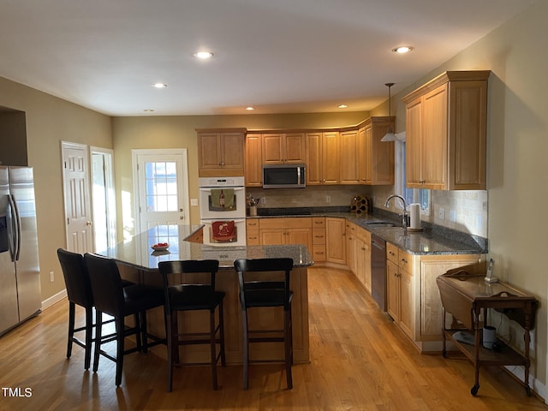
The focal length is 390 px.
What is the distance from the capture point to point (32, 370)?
317 centimetres

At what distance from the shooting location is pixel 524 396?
265 centimetres

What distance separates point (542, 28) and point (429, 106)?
3.45ft

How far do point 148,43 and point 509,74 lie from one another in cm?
278

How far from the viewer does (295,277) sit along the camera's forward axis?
313 centimetres

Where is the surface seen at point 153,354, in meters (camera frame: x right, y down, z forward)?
(-1.04, 1.30, 3.41)

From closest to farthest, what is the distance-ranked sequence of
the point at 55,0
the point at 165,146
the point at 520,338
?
the point at 55,0, the point at 520,338, the point at 165,146

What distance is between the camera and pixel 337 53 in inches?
140

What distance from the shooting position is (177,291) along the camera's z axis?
289cm

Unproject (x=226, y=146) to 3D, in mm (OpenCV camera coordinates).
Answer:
(-770, -951, 6383)

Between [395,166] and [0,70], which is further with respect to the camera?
[395,166]

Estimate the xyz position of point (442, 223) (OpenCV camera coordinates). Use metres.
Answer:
(1.72, 0.19, 4.02)

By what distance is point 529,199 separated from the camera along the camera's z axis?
2.70 m

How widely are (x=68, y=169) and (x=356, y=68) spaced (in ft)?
12.8

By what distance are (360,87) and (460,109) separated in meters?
1.99

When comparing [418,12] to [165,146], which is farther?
[165,146]

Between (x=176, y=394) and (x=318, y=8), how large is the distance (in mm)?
2805

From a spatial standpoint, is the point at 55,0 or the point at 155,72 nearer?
the point at 55,0

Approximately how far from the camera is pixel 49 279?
4.82 m

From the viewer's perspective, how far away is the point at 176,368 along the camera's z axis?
3.16 meters

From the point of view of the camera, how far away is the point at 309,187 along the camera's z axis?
6.93 m

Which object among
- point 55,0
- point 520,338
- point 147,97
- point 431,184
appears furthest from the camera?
point 147,97

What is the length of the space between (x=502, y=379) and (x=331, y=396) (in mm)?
1279
